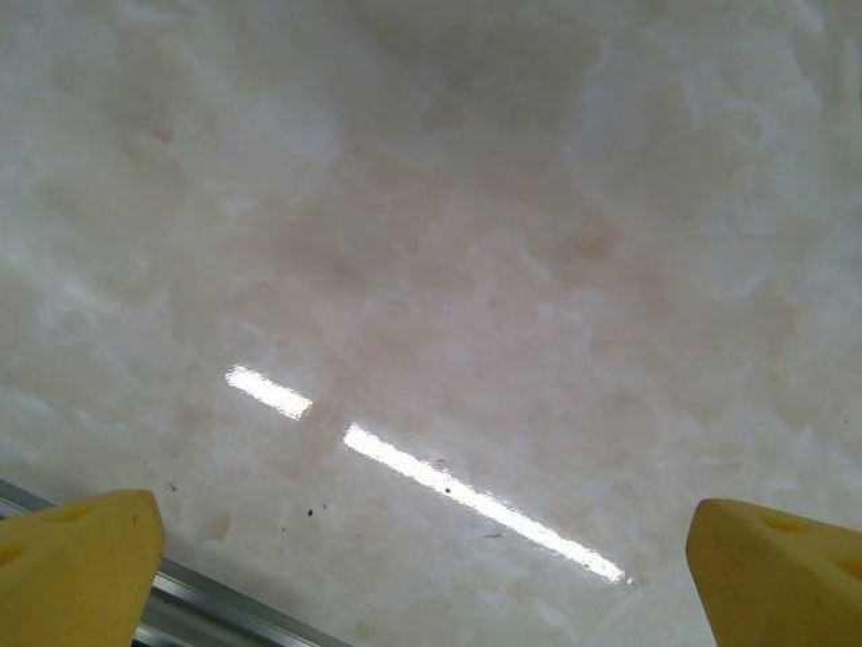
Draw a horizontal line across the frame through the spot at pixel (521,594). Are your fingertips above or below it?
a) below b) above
b) above
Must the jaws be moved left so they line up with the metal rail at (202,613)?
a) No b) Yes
b) Yes
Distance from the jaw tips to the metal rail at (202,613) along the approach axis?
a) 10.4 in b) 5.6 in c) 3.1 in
c) 3.1 in
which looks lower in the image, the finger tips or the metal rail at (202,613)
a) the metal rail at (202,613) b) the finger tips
a) the metal rail at (202,613)
